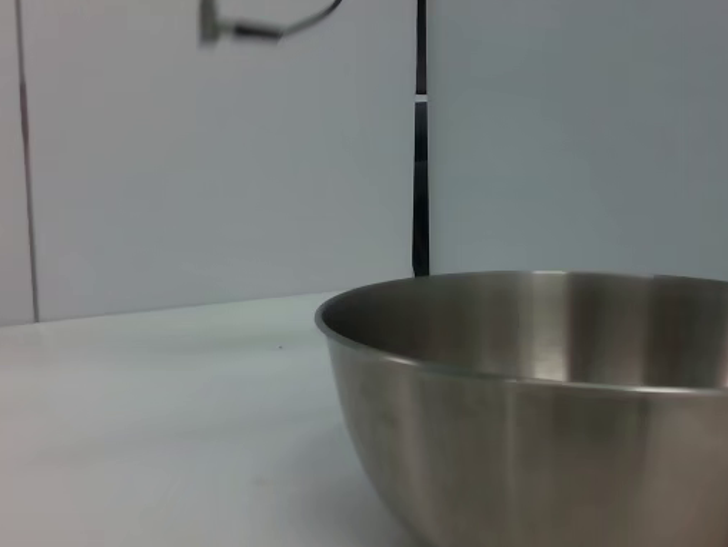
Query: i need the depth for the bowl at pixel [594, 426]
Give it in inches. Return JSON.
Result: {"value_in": 9.7}
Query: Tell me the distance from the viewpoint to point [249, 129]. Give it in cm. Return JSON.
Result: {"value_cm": 86.6}
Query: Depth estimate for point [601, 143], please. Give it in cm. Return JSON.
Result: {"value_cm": 76.8}
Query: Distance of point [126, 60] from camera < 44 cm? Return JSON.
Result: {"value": false}
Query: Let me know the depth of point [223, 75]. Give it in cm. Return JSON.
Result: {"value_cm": 84.4}
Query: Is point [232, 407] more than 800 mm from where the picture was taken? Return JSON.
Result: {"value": false}
